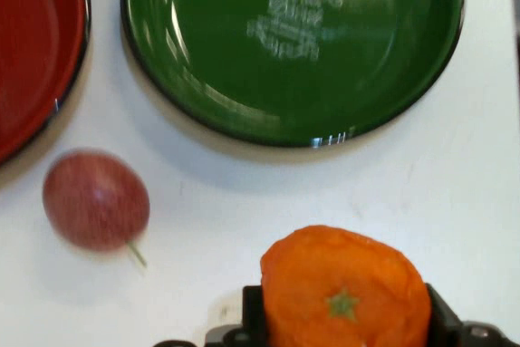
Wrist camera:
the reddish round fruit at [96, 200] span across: 0.065 metres.
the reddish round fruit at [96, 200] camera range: 0.309 metres.
